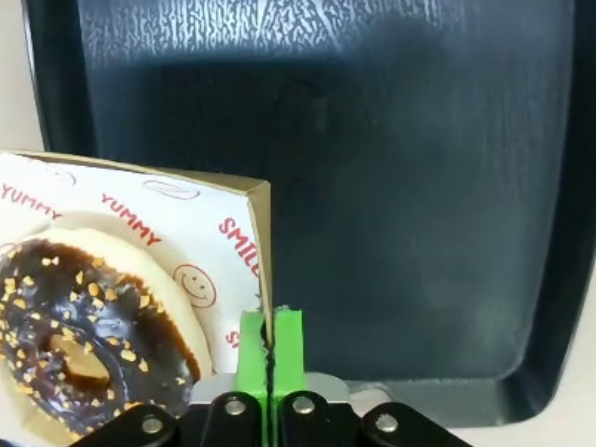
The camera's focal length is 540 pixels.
Query: Looking at this photo, what's the depth of the black tray at pixel (x=377, y=54)?
1. 70.6 cm
2. 41.5 cm
3. 24.4 cm
Result: 3. 24.4 cm
Query: Along the viewing direction, how far away is the paper-lined filled box at pixel (x=216, y=233)?
1. 10.2 cm
2. 23.3 cm
3. 35.3 cm
4. 15.4 cm
Result: 4. 15.4 cm
Query: What's the depth to pixel (x=15, y=79)?
1. 27.2 cm
2. 7.8 cm
3. 4.1 cm
4. 14.5 cm
Result: 1. 27.2 cm
Query: What's the range from the camera to pixel (x=553, y=421)?
1. 34.5 cm
2. 19.5 cm
3. 6.2 cm
4. 11.0 cm
Result: 1. 34.5 cm
Query: Along the viewing direction, how far away is pixel (x=76, y=190)?
1. 15.4 cm
2. 41.0 cm
3. 9.4 cm
4. 25.1 cm
Result: 1. 15.4 cm
Query: Let me know the depth of pixel (x=249, y=276).
1. 9.9 cm
2. 3.6 cm
3. 16.5 cm
4. 6.0 cm
Result: 3. 16.5 cm
